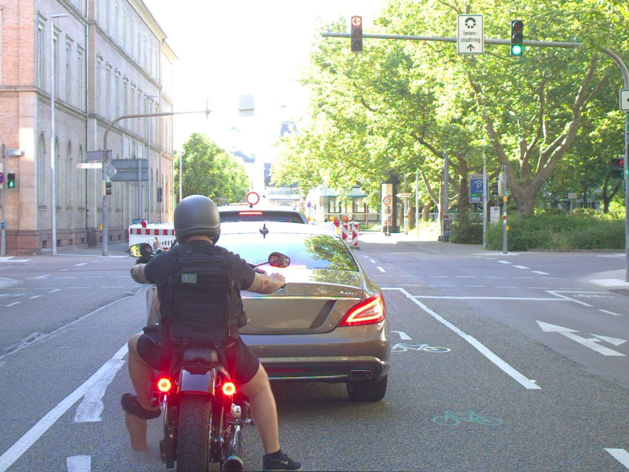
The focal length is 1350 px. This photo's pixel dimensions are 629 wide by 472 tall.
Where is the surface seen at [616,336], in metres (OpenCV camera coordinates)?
(3.86, 1.27, 17.26)

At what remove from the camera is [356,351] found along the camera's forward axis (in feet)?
31.6

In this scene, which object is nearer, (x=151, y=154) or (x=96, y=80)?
(x=96, y=80)

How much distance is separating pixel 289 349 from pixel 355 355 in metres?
0.49

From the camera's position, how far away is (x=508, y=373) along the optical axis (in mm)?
13029

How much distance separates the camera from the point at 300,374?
9604 mm

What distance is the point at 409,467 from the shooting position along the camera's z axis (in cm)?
816

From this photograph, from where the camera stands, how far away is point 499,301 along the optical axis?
23854mm

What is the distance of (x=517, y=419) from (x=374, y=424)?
1.20 meters

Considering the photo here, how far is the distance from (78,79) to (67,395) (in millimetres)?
45042

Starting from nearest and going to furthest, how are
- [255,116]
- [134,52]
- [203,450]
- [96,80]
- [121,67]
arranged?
[203,450], [255,116], [96,80], [121,67], [134,52]

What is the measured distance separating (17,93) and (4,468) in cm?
4145

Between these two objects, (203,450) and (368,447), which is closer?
(203,450)

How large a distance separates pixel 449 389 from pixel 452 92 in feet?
154

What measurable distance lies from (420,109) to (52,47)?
80.5 ft

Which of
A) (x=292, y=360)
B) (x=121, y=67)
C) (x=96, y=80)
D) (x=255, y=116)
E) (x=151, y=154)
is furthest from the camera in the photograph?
(x=151, y=154)

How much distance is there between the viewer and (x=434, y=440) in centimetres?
918

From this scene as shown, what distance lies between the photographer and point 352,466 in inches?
321

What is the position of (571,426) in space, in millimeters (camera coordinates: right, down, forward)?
(1857, 1365, 9768)

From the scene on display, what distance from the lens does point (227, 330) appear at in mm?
7069

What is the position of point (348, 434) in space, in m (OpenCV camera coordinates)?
(0.23, 1.36, 9.35)

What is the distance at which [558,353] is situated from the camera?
49.4 ft

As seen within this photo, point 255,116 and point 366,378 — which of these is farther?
point 255,116
